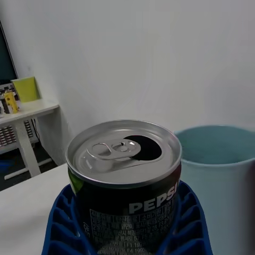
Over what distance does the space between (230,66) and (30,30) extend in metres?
1.673

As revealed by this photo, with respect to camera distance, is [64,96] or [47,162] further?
[47,162]

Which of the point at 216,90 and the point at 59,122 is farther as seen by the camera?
the point at 59,122

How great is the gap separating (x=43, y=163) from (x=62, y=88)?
1687mm

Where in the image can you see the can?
(126, 182)

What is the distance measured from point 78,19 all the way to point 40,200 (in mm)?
730

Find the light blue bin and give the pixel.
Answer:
[223,194]

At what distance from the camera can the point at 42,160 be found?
2835 mm

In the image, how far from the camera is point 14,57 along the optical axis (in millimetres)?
2588

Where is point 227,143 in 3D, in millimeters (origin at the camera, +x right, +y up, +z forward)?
(207, -33, 437)

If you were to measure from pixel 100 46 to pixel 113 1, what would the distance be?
185 millimetres

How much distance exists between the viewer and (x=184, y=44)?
463mm

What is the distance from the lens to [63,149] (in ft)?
6.446

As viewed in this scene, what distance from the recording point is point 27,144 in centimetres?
158.5

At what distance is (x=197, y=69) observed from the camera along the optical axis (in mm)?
457

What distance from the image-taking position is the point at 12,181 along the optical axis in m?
2.378

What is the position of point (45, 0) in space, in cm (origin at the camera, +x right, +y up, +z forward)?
(-46.4, 71.9, 112.3)

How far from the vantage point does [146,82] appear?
621 mm
